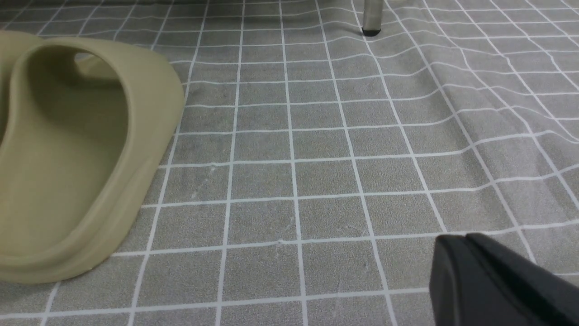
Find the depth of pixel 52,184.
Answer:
Looks like 28.7 centimetres.
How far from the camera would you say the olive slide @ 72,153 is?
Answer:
The depth is 31.1 centimetres.
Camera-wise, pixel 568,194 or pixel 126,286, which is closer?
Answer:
Pixel 126,286, by the look of it.
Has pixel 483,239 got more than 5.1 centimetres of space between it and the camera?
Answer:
yep
